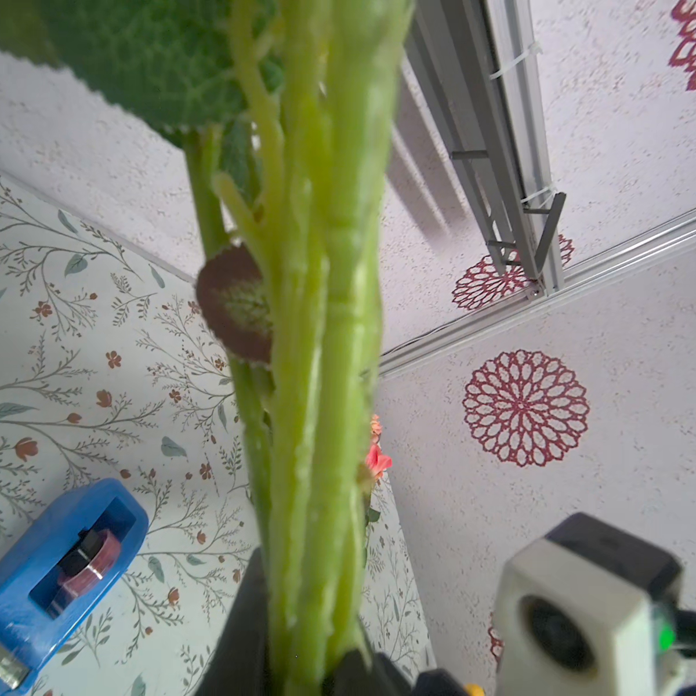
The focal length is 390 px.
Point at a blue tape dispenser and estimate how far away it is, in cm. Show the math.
Location: (47, 583)
Edge pixels: (1, 559), (78, 625)
Apparent size = sqrt((78 - 1)^2 + (625 - 559)^2) = 101 px
Physical size ≈ 5.9 cm
Distance = focal length * physical size / apparent size = 390 * 5.9 / 101 = 22.8 cm
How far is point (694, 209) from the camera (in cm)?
61.9
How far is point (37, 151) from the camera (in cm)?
35.0
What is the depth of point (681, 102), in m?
0.45
